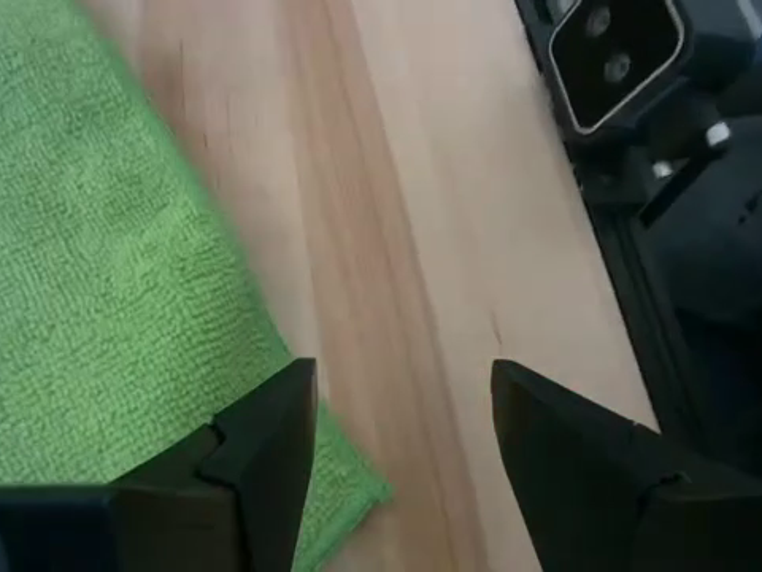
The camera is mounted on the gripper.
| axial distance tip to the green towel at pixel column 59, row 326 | 1.9 centimetres |
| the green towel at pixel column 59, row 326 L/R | left |
